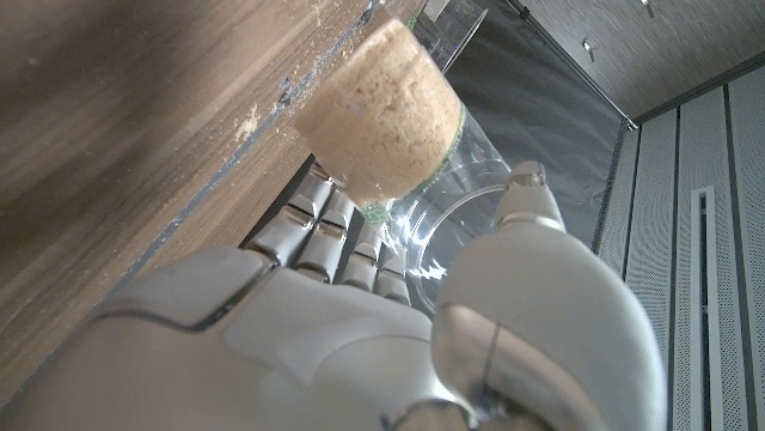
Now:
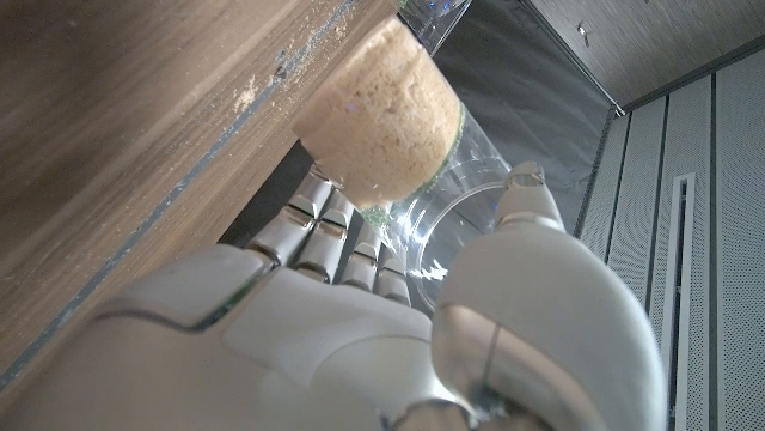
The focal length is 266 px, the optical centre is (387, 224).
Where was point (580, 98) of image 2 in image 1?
[590, 113]
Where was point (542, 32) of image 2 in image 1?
[548, 49]
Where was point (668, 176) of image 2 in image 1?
[685, 189]
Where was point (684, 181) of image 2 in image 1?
[702, 194]
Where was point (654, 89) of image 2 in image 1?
[664, 101]
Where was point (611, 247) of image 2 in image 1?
[628, 260]
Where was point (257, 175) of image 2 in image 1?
[262, 200]
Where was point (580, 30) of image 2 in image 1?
[585, 46]
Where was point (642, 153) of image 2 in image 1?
[655, 166]
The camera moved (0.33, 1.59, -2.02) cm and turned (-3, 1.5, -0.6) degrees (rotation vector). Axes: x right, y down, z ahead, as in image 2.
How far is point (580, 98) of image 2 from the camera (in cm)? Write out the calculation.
In image 1: (590, 113)
Lens distortion: small, but non-square pixels can throw off triangulation
Estimated depth ≈ 100.4 cm
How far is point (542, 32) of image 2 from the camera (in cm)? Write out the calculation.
In image 1: (548, 49)
Lens distortion: small, but non-square pixels can throw off triangulation
Estimated depth ≈ 97.0 cm
